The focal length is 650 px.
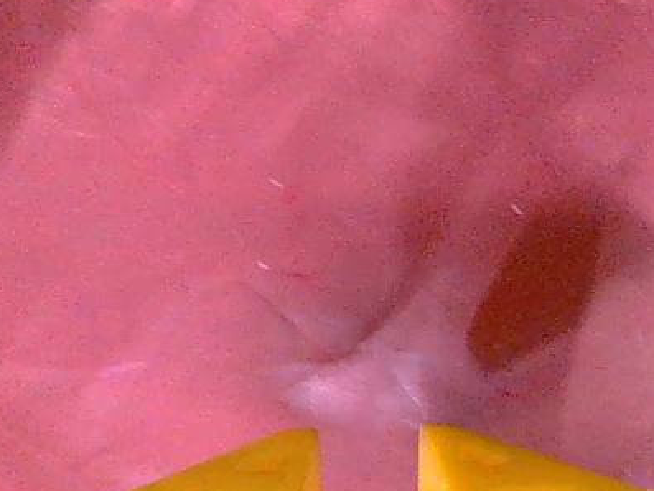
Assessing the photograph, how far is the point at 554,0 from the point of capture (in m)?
0.074

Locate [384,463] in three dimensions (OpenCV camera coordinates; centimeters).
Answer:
(1.0, 3.7, 11.0)

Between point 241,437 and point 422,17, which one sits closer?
point 422,17

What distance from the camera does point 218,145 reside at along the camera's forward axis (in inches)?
3.62

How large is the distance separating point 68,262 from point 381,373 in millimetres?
53

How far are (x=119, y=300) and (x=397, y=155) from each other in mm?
52

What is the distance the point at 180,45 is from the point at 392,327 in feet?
0.167

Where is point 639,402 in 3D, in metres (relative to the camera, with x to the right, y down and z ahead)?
(0.047, 0.024, 0.094)

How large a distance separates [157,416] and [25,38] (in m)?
0.065

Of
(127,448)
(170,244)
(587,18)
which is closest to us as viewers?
(587,18)

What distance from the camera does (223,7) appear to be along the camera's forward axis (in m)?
0.084

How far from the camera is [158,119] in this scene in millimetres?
92

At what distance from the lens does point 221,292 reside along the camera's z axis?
10.2 cm

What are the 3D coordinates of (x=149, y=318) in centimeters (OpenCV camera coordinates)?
(-2.9, 1.2, 10.7)

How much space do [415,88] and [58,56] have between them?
51 millimetres

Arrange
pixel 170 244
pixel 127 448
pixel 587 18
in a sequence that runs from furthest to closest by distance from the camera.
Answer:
pixel 127 448, pixel 170 244, pixel 587 18

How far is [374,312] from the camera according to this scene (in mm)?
98

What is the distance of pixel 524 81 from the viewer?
0.260ft

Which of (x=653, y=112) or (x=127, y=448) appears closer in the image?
(x=653, y=112)

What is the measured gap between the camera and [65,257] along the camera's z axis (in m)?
0.106

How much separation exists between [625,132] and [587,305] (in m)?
0.025

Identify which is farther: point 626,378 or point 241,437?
point 241,437

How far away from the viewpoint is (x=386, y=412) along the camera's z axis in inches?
4.14
